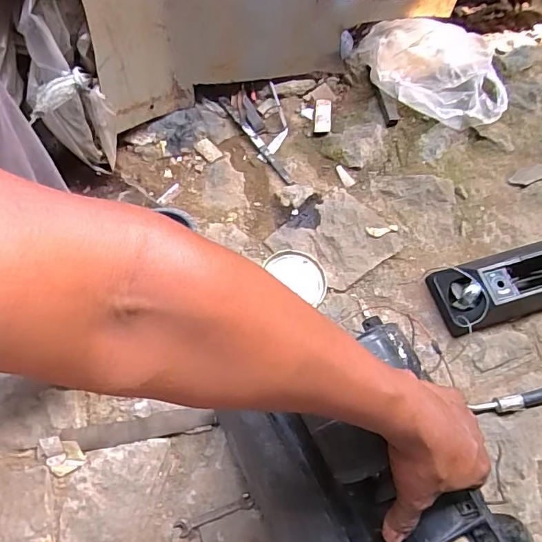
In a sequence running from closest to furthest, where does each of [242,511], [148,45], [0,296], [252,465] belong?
[0,296] < [252,465] < [242,511] < [148,45]

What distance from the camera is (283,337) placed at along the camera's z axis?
0.811ft

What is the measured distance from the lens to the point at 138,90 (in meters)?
0.773

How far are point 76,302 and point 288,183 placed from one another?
65.6cm

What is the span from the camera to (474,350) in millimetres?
701

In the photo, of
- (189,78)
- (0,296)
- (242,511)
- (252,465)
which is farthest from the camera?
(189,78)

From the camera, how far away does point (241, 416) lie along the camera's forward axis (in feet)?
1.665

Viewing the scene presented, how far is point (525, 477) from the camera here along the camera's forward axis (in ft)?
2.073

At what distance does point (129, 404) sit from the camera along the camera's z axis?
65.5 centimetres

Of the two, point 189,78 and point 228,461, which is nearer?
point 228,461

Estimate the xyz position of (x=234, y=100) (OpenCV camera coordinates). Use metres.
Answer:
(-0.068, -0.313, 0.859)

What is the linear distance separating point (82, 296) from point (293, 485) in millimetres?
366

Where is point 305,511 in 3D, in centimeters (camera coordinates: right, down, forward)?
(3.4, 24.1, 47.1)

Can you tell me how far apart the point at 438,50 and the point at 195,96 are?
430 mm

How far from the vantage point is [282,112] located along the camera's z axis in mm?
862

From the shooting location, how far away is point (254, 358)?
24.0 centimetres

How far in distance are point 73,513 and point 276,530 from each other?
0.268m

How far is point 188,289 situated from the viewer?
21.3 centimetres

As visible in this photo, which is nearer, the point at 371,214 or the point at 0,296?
the point at 0,296

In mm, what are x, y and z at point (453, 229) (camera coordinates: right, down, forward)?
(303, -68, 779)

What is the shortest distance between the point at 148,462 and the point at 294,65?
710 mm

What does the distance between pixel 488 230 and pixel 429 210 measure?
0.103m
